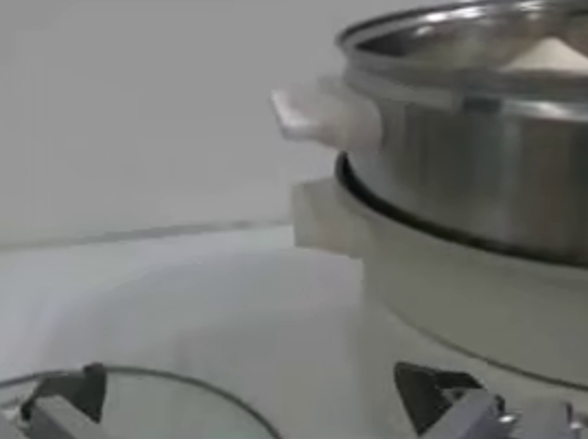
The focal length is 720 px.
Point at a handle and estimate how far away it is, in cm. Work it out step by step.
Location: (326, 116)
Edges: (276, 113), (379, 113)
Apparent span = 379 - 276 = 103 px
Actual span ≈ 5.0 cm
Distance from the camera = focal length * actual span / apparent span = 720 * 5.0 / 103 = 35.0 cm
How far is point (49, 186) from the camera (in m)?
0.709
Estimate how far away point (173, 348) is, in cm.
52.2
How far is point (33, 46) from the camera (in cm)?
66.1
